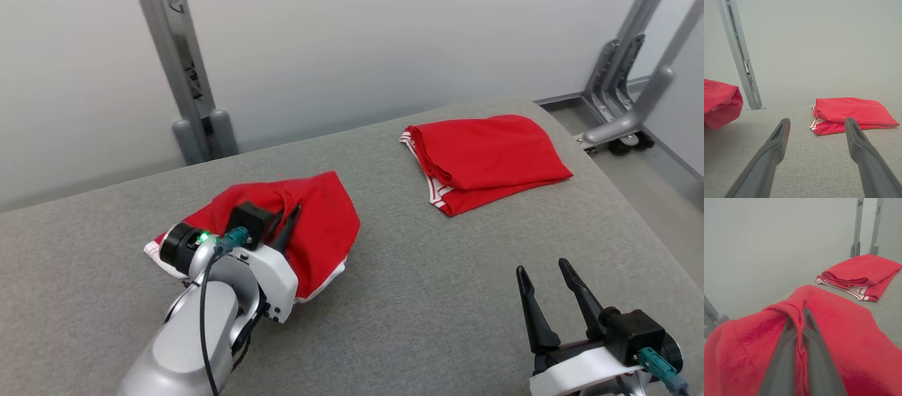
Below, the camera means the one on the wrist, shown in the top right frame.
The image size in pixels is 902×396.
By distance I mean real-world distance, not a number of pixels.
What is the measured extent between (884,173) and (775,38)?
2.361ft

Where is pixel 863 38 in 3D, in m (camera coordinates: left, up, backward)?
(-0.293, 0.293, -0.653)

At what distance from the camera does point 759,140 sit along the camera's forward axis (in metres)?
0.31

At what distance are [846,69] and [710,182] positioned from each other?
0.69m

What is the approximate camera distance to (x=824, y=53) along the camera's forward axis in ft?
2.26

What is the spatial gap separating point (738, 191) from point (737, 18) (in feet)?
2.53

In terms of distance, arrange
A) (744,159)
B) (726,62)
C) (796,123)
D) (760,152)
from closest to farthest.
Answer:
(760,152) < (744,159) < (796,123) < (726,62)

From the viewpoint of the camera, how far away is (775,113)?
44.6cm

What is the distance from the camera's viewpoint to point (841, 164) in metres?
0.23

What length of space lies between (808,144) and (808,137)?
23mm

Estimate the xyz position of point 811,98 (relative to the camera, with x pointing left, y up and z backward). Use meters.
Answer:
(-0.051, 0.004, -0.786)

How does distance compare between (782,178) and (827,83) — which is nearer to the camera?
(782,178)

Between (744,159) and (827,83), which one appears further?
(827,83)

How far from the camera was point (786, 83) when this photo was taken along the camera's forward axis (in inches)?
30.04

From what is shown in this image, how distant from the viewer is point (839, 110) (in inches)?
14.03

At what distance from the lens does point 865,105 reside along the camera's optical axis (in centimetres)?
37.6

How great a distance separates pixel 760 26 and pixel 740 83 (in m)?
0.30

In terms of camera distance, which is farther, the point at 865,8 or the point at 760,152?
the point at 865,8

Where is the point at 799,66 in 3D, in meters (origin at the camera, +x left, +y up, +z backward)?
(0.017, 0.165, -0.723)

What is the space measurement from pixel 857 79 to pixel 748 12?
61.0 cm

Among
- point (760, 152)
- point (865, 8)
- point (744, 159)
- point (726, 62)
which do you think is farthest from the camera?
point (726, 62)

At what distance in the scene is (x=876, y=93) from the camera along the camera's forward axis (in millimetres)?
752

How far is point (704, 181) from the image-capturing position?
221 millimetres
